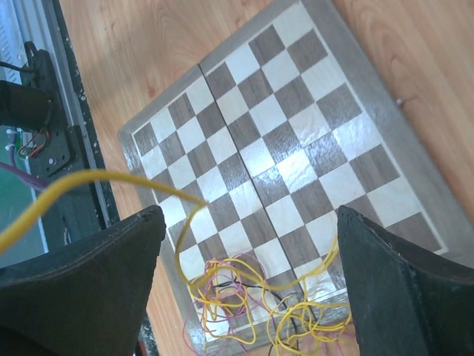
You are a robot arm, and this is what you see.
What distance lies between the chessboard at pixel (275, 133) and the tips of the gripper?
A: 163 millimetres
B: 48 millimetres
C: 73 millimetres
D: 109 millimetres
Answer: A
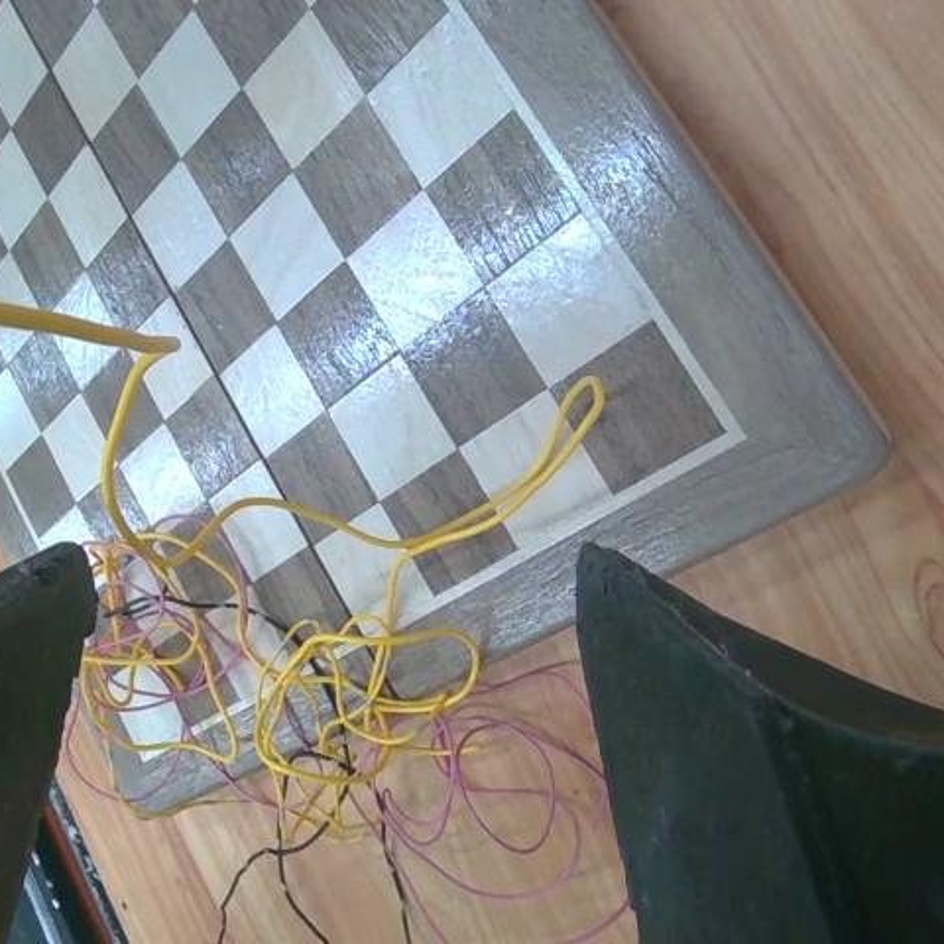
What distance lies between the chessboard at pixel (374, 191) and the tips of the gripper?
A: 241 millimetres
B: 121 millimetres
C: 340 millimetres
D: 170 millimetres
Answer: B
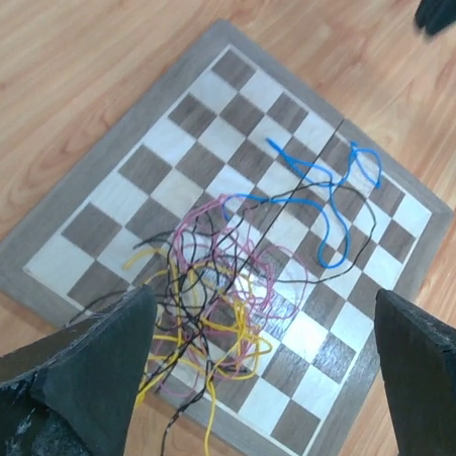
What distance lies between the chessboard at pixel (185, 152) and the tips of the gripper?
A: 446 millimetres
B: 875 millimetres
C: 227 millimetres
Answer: C
